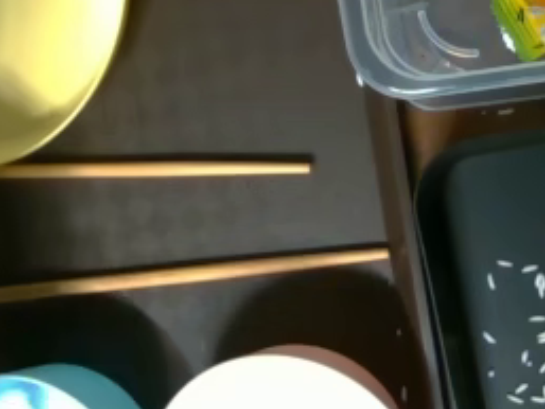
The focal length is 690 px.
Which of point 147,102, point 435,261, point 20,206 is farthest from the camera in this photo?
point 20,206

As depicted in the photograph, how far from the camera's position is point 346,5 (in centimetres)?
20.7

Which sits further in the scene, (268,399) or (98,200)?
(98,200)

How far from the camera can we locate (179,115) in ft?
1.073

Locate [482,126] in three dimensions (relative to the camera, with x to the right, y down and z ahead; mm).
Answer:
(90, -34, 291)

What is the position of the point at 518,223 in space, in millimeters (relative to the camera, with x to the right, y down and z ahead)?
(106, 8, 293)

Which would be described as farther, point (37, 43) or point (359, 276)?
point (37, 43)

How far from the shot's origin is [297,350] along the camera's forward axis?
0.969 ft

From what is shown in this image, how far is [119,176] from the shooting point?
339mm

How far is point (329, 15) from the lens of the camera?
30.1 centimetres

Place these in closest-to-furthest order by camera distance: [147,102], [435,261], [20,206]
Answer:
[435,261] < [147,102] < [20,206]

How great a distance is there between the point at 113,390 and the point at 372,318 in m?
0.135

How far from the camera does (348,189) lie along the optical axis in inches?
12.22

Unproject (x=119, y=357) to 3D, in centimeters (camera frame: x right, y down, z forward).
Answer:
(-7.6, 7.7, 35.4)

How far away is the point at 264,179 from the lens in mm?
320

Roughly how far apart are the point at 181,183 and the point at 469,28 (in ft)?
0.490

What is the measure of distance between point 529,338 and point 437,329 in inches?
1.57

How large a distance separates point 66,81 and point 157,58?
49 mm

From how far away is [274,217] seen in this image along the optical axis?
0.321 m

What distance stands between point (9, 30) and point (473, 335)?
0.877ft

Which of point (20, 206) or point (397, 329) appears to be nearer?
point (397, 329)

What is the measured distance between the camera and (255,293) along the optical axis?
0.329 metres

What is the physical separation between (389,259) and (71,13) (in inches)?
7.58
